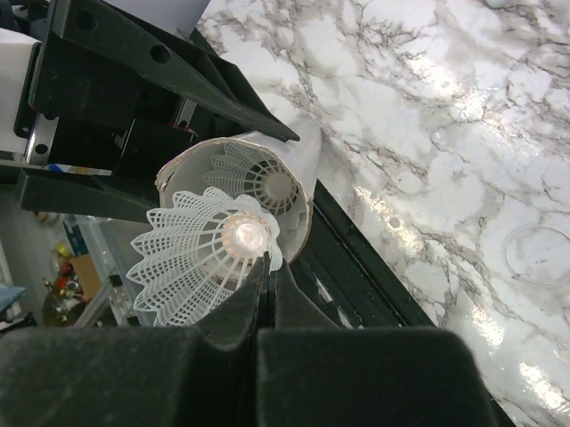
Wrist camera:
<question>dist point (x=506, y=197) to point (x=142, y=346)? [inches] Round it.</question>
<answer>17 in.</answer>
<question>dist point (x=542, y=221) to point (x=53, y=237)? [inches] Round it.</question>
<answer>111 in.</answer>
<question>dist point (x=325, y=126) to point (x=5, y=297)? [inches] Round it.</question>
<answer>78 in.</answer>
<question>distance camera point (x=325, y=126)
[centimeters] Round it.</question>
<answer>52 cm.</answer>
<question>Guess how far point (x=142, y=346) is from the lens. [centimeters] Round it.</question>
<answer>3 cm.</answer>
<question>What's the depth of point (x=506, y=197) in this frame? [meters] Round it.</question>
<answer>0.39 m.</answer>
